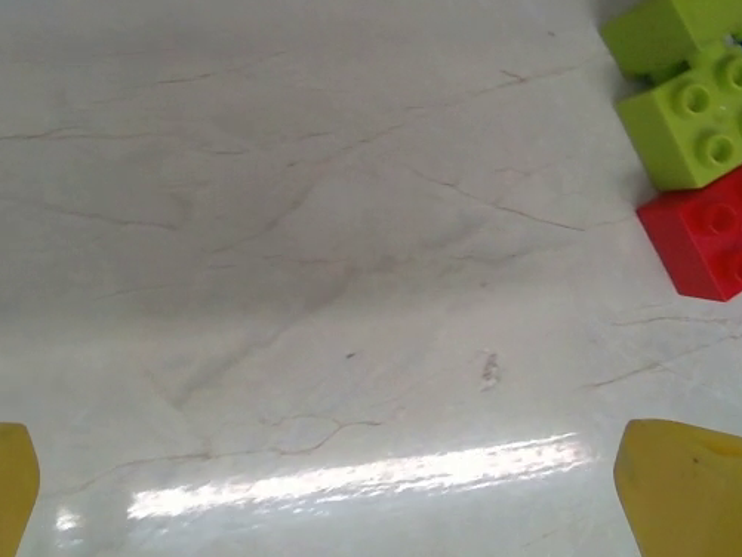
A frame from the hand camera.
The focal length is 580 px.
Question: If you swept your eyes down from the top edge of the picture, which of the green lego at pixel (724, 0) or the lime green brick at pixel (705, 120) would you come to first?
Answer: the green lego

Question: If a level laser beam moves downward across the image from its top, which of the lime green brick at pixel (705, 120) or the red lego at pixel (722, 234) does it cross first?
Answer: the lime green brick

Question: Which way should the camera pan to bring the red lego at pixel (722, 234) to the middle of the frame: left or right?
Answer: right

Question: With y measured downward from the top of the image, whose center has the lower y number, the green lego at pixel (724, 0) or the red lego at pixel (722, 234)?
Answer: the green lego

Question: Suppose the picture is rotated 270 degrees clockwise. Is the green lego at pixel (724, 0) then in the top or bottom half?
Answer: top

